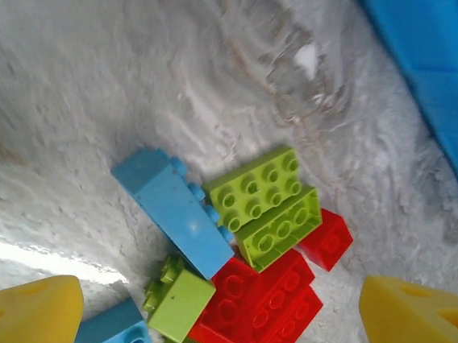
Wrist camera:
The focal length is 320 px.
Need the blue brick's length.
I'd guess 7.0 centimetres.
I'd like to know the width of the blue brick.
Close to 2.0 centimetres.
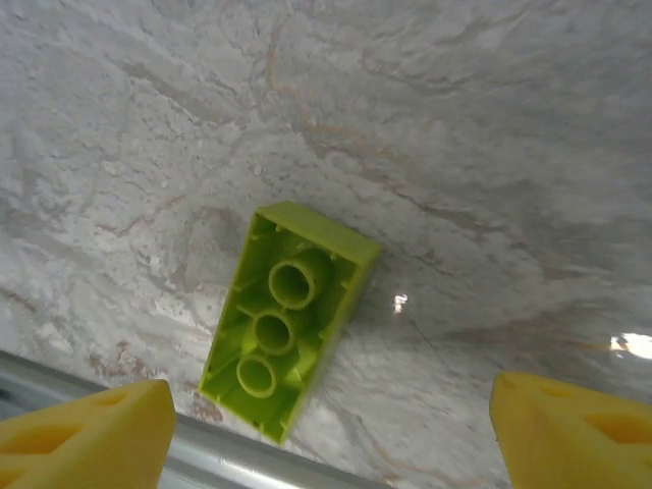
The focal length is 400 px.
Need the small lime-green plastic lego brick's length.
I'd guess 6.6 centimetres.
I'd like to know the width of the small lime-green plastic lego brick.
Close to 3.2 centimetres.
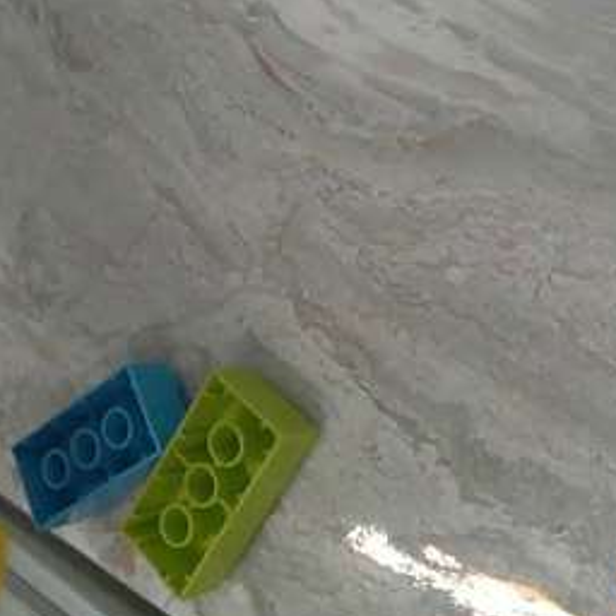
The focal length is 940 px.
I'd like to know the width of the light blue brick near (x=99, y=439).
Close to 3.6 centimetres.
